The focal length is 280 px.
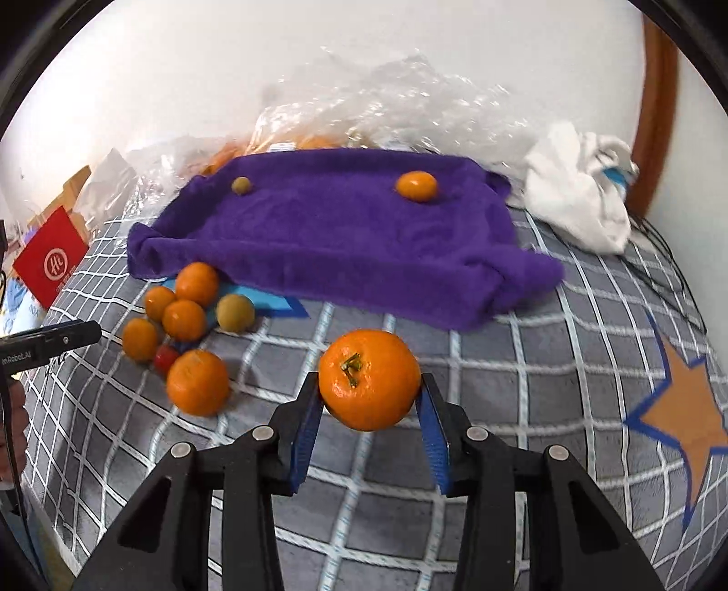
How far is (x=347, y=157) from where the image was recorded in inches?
12.20

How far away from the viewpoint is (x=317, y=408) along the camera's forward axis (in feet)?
0.329

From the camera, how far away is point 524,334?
16.6 centimetres

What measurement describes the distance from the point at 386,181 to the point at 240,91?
38.3 cm

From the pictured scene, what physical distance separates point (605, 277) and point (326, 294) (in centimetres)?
25.5

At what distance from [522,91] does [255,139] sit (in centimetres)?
45.2

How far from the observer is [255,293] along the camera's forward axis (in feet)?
0.670

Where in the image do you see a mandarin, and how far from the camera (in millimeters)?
[370, 379], 97 millimeters

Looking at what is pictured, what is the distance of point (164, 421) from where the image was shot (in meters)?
0.137

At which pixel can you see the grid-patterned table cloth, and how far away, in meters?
(523,358), 0.154 meters

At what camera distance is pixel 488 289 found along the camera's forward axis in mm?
155

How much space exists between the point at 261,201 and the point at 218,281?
0.462 feet

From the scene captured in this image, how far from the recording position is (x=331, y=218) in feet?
0.848

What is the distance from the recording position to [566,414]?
4.87 inches

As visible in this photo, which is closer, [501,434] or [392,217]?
[501,434]

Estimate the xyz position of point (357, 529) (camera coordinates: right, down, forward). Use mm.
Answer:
(-6, 103, 101)

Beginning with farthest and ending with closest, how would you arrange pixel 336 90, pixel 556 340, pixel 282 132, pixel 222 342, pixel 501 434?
pixel 282 132 > pixel 336 90 > pixel 222 342 > pixel 556 340 > pixel 501 434

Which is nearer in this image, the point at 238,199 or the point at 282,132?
the point at 238,199

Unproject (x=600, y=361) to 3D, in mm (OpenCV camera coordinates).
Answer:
(157, 35, 140)
